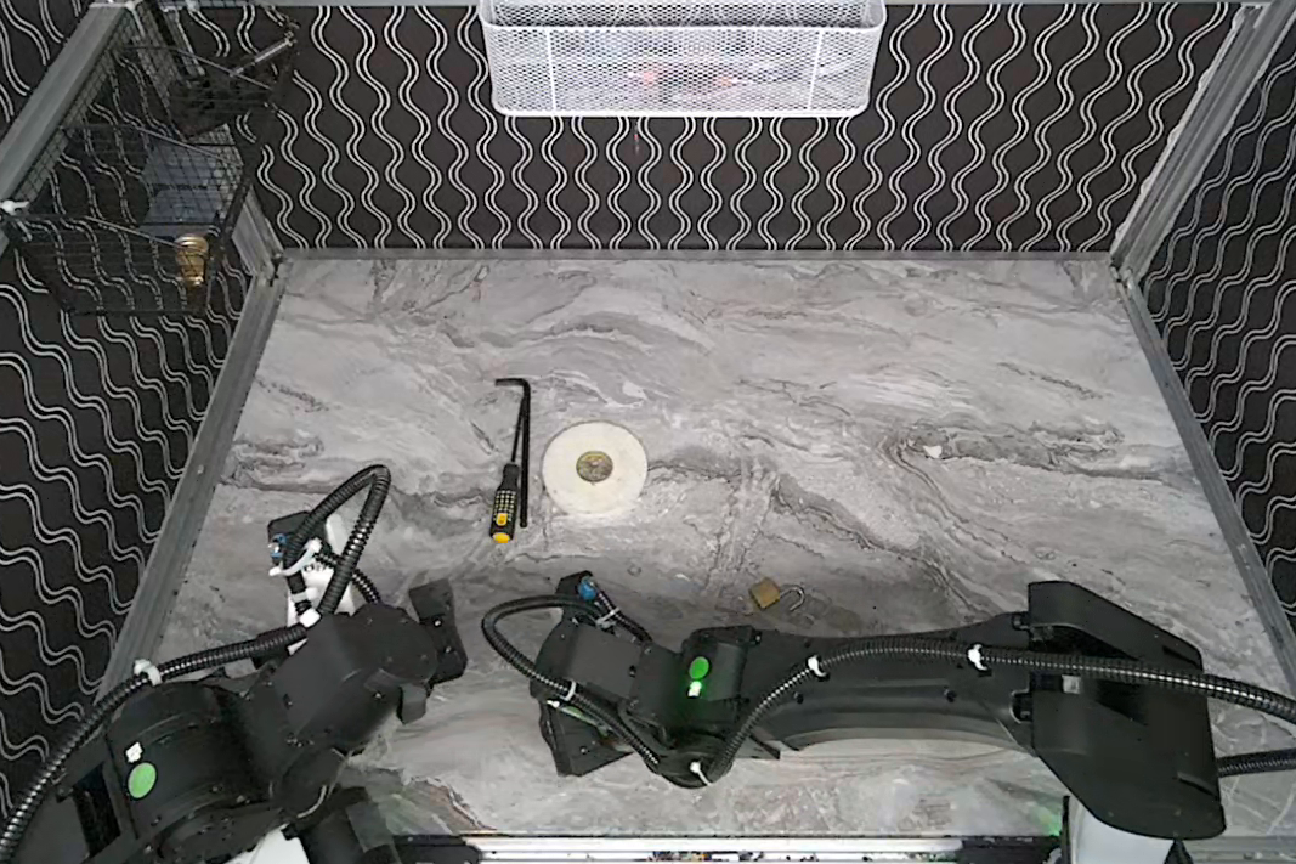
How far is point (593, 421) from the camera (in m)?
1.055
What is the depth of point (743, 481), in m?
1.010
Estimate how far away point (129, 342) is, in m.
0.955
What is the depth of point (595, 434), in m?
1.055
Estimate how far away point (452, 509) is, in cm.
98.7
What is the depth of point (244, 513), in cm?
98.4
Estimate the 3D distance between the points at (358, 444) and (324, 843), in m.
0.473
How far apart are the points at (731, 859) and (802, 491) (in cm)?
37.1
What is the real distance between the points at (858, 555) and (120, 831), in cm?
70.3
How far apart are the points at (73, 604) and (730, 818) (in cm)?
64.8
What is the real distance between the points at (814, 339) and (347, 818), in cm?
72.8
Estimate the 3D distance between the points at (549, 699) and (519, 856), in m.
0.281
